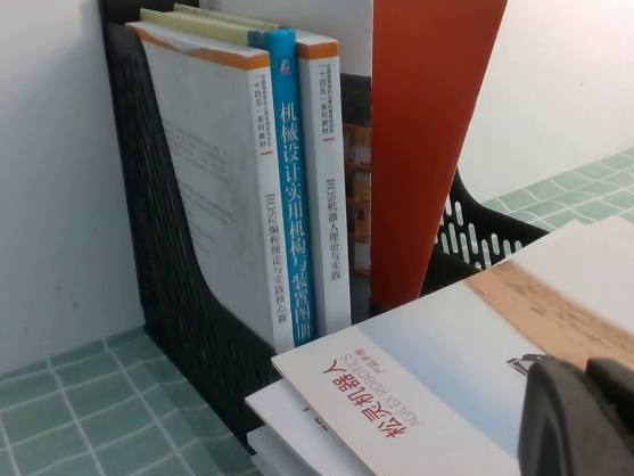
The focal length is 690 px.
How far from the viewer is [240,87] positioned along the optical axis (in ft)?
1.138

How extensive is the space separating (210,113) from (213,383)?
212 millimetres

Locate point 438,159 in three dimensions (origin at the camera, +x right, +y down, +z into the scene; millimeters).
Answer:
(81, -52, 460)

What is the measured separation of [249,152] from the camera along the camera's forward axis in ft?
1.180

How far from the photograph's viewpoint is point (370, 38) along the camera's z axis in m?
0.380

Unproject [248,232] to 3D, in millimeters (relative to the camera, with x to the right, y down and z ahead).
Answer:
(-38, -3, 389)

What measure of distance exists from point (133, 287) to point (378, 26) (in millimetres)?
305

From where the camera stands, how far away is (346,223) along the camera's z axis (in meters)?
0.400

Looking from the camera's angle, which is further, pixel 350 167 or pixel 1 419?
pixel 1 419

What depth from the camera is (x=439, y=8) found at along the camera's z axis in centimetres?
45.9

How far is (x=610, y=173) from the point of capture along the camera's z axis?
913mm

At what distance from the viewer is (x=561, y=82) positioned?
0.860 metres

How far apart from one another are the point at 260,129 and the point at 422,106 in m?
0.160

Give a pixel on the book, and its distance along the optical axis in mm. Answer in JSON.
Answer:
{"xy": [436, 400], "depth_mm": 363}

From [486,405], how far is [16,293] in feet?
1.253

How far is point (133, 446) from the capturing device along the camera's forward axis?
0.485 m

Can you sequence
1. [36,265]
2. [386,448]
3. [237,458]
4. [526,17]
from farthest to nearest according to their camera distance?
[526,17]
[36,265]
[237,458]
[386,448]

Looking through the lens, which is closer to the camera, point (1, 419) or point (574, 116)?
point (1, 419)
